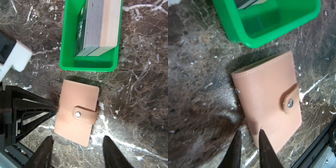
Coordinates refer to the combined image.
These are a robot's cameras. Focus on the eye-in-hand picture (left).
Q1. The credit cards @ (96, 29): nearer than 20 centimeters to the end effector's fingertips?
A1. Yes

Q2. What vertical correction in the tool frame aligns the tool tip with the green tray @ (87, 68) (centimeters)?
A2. up 4.5

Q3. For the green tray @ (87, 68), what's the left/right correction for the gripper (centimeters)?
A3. right 1.9

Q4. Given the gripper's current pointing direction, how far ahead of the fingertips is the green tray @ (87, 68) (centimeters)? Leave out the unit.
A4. 8.6

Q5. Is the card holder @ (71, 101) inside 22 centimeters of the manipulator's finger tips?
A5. Yes

